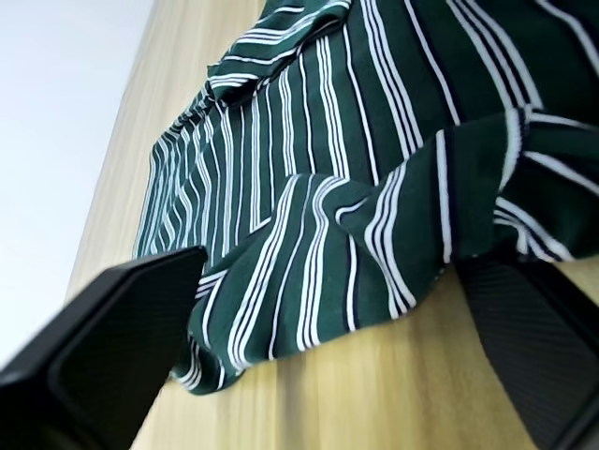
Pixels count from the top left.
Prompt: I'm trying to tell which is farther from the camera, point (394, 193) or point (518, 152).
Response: Point (394, 193).

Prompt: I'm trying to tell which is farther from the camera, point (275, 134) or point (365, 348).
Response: Point (275, 134).

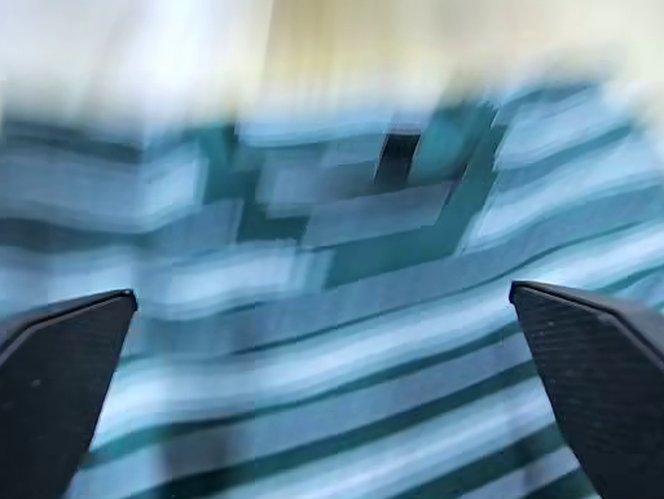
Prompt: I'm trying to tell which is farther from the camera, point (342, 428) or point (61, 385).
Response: Point (342, 428).

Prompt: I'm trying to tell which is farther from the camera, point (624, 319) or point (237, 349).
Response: Point (237, 349).

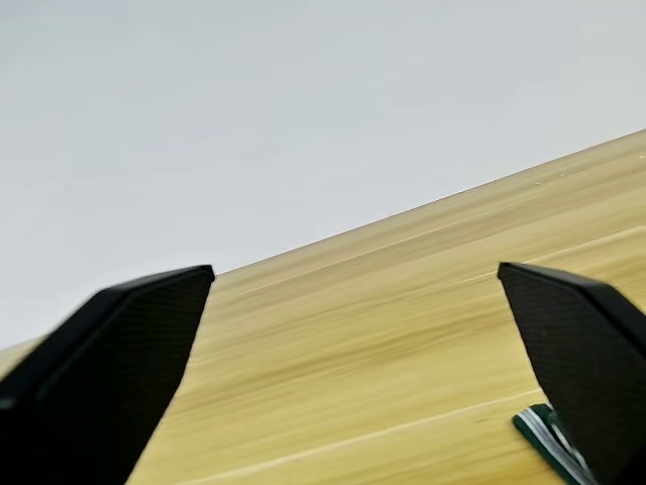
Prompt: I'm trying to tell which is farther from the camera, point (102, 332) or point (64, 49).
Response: Point (64, 49).

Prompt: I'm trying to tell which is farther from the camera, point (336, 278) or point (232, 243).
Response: Point (232, 243).

